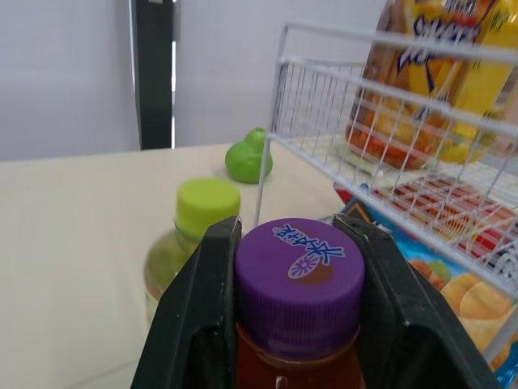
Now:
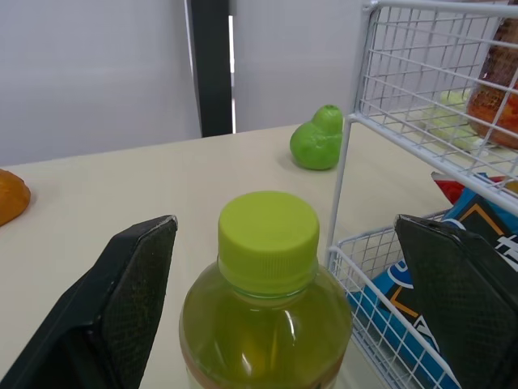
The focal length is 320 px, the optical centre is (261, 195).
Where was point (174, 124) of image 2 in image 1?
[113, 136]
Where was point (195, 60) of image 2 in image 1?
[138, 78]
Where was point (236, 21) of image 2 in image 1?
[179, 46]
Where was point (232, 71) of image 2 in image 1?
[173, 90]
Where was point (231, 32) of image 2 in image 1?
[173, 55]
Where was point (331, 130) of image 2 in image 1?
[260, 148]
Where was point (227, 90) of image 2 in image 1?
[168, 107]
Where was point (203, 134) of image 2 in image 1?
[142, 148]
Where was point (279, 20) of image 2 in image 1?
[218, 50]
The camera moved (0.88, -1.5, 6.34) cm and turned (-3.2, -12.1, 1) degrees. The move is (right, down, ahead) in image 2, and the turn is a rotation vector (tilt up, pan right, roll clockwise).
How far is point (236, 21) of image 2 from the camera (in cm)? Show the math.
Match in image 1: (179, 46)
Lens distortion: small
Corrected for the turn = (179, 46) rotated by (3.2, 12.1, -1) degrees = (244, 30)
Shift in y = 30 - 21 = 9 px, too small to triangulate
Depth by eye ≈ 59.0 cm
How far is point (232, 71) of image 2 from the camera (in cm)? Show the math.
Match in image 1: (173, 90)
Lens distortion: small
Corrected for the turn = (173, 90) rotated by (3.2, 12.1, -1) degrees = (240, 75)
Shift in x = 240 - 232 = 8 px, too small to triangulate
Depth by eye ≈ 63.3 cm
